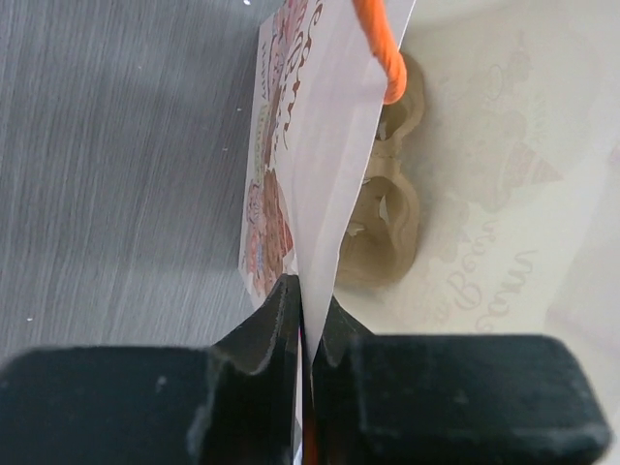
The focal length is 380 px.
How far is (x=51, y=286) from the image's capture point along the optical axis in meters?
0.30

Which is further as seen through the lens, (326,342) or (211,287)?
(211,287)

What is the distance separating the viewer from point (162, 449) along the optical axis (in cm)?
2.9

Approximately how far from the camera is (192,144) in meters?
0.31

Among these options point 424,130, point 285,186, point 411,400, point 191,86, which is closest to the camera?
point 411,400

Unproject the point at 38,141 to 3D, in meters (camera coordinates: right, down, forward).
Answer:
(-0.197, -0.067, 0.272)

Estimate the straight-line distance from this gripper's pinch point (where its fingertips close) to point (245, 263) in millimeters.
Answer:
151

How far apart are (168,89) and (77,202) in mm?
112

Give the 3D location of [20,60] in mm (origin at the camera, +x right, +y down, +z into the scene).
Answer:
(-197, -118, 256)

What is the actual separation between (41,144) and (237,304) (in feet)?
0.67

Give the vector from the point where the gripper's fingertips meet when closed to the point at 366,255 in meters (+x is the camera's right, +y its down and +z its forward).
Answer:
(0.045, -0.003, 0.136)

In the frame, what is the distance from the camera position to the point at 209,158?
31.7cm

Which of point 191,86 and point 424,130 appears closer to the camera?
point 424,130

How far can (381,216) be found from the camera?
282 mm

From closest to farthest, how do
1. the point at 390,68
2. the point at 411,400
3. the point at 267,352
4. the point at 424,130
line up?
the point at 411,400 → the point at 267,352 → the point at 390,68 → the point at 424,130

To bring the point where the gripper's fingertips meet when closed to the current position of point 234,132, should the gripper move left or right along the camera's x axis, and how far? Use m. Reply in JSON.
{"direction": "left", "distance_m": 0.060}

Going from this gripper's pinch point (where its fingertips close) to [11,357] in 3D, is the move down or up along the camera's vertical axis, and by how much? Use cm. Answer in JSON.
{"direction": "down", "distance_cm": 8.2}

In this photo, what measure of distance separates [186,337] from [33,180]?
180mm

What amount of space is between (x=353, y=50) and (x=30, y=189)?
27.6 cm

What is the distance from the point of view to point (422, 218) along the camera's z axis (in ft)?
0.85

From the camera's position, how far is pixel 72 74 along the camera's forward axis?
0.27 meters

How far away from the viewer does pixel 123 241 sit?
1.023ft

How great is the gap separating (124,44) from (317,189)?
0.784 feet

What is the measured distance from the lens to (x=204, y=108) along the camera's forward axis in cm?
30.4

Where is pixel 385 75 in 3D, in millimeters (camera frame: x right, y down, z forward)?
(20, -43, 103)

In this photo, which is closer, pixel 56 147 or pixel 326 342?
pixel 326 342

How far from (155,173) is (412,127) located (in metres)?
0.20
